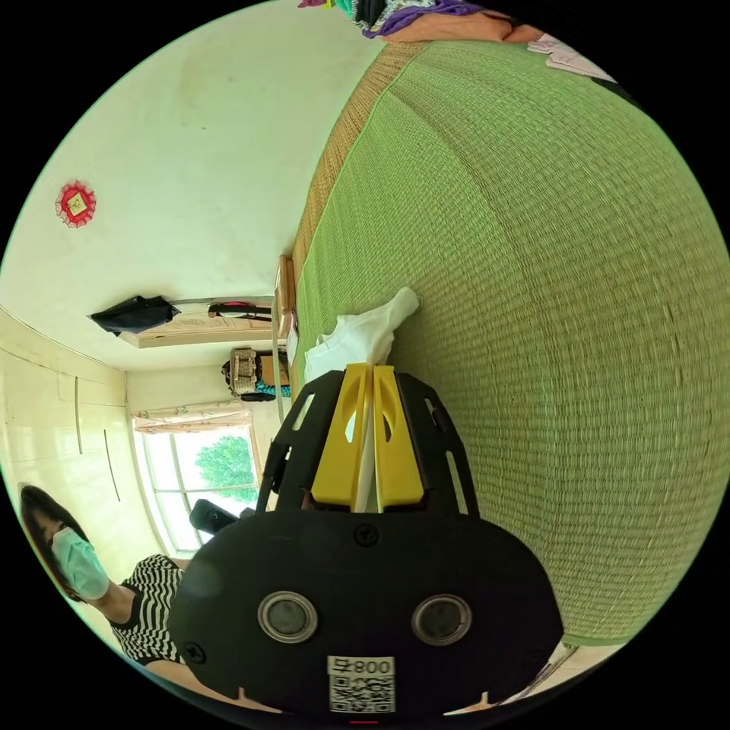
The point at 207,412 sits 266.6 cm from the camera.
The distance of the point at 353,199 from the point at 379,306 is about 26.1 cm.
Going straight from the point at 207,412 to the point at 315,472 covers 359.7 cm.
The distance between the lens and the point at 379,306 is 30.4 cm.
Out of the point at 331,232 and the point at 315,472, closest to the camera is the point at 315,472.
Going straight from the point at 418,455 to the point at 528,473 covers 11.9 cm.
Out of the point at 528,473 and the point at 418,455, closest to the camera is the point at 418,455.
